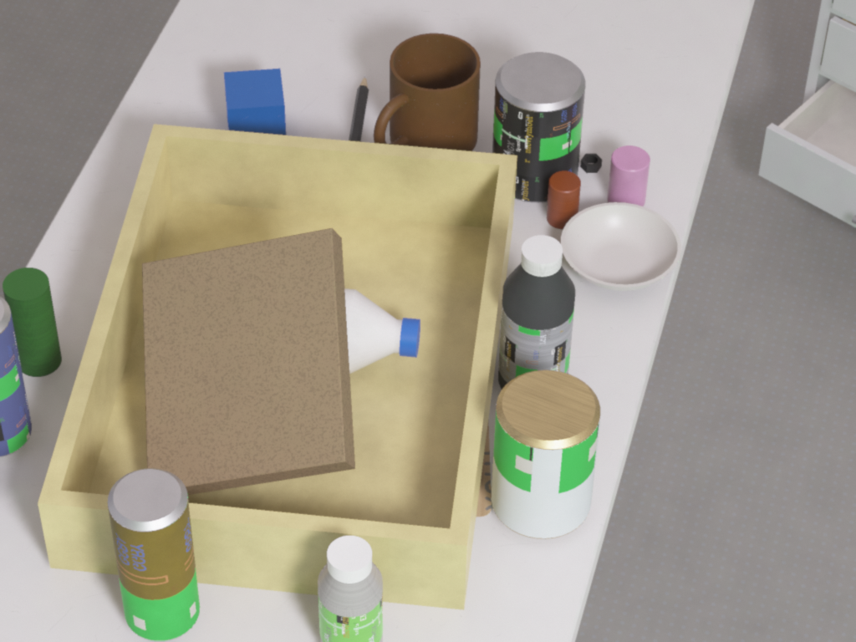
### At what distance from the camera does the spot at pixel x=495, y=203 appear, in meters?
Looks like 1.71 meters.

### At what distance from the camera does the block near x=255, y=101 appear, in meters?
Looks like 1.83 meters.

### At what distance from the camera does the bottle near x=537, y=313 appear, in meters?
Looks like 1.59 meters.

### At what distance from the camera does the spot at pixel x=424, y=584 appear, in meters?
Looks like 1.51 meters.

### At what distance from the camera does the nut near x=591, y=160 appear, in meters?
Looks like 1.85 meters.

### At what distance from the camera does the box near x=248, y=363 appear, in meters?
Looks like 1.57 meters.

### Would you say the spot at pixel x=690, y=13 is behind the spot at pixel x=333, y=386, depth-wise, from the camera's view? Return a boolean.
true

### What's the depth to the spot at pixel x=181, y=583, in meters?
Looks like 1.46 meters.

